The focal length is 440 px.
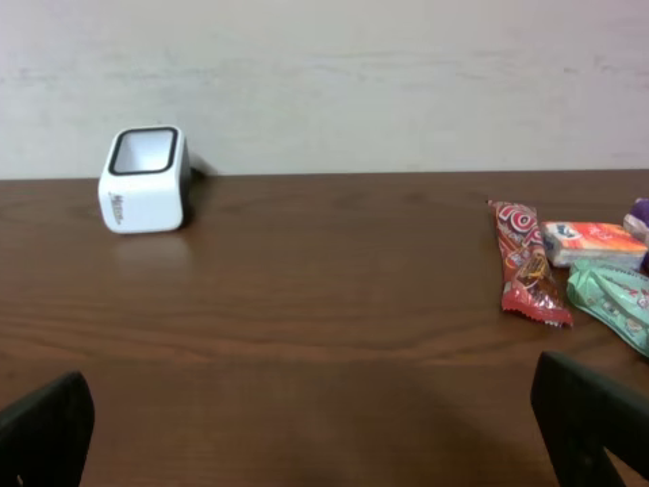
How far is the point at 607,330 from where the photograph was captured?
344 millimetres

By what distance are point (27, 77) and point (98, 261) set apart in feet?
1.013

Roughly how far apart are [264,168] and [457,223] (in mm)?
273

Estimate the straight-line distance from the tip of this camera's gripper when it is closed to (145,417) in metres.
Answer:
0.230

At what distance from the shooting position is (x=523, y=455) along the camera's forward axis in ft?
0.847

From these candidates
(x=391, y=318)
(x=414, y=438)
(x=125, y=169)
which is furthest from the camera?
(x=125, y=169)

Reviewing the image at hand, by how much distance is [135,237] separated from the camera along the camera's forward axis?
476 mm

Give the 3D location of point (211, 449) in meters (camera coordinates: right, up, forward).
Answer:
(-0.068, -0.124, 0.261)

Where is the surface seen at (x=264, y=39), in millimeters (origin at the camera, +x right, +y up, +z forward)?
(-73, 247, 526)

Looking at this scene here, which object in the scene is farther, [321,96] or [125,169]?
[321,96]

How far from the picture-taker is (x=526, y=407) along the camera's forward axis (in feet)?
0.938

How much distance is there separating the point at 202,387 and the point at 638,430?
0.277 m

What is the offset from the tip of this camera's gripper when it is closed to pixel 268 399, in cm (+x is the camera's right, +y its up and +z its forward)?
(-3.2, -7.0, 19.8)

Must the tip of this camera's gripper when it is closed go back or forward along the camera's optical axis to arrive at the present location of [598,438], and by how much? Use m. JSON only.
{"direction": "back", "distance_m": 0.017}

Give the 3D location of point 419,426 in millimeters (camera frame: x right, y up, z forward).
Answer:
(59, -113, 274)

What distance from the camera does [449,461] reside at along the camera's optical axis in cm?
25.5

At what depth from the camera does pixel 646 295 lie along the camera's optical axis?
32.4 centimetres

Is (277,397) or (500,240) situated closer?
(277,397)

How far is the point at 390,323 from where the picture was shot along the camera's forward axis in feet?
1.161

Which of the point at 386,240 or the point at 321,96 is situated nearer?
the point at 386,240

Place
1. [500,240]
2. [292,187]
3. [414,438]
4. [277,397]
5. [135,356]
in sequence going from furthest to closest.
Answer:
[292,187] > [500,240] > [135,356] > [277,397] > [414,438]

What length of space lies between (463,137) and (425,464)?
1.447ft

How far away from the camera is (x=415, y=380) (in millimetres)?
305

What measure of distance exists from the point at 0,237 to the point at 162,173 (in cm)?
21.3

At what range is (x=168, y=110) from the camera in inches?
22.48

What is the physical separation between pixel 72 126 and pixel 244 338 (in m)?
0.444

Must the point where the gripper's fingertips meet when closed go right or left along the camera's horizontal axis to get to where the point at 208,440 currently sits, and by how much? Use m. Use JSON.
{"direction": "left", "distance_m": 0.066}
